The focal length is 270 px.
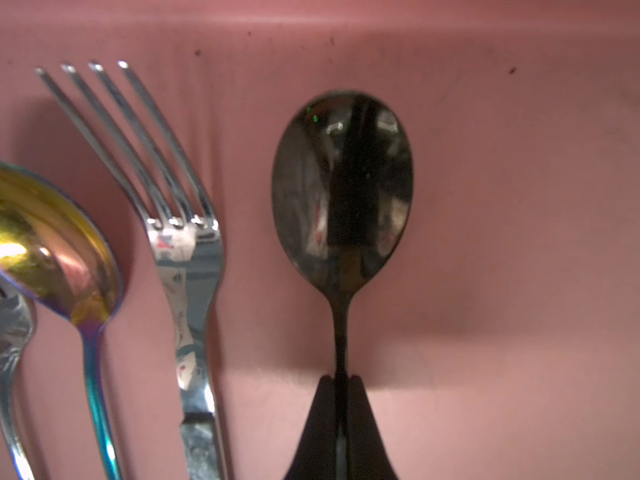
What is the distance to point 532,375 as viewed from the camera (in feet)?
0.308

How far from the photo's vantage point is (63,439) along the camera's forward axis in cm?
11.6

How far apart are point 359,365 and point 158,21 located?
4.78 inches

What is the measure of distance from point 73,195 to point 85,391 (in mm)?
70

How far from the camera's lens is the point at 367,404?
3.12 inches

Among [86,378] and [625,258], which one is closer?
[625,258]

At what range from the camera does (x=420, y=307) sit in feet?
0.305

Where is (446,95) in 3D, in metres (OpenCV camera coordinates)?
(0.039, -0.041, 0.079)

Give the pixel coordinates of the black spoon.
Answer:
[343, 187]

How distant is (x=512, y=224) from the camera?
85mm

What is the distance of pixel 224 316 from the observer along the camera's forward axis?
0.329 ft

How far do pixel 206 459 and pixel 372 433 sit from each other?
7.4cm

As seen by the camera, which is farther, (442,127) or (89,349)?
(89,349)

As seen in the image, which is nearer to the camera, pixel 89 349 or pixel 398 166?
pixel 398 166

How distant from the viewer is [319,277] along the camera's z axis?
82 millimetres

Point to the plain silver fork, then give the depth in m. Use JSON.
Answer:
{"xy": [187, 249], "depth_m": 0.095}

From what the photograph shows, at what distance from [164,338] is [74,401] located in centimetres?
4.6

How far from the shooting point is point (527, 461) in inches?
3.96

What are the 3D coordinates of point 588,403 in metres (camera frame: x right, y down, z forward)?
(0.101, 0.057, 0.094)
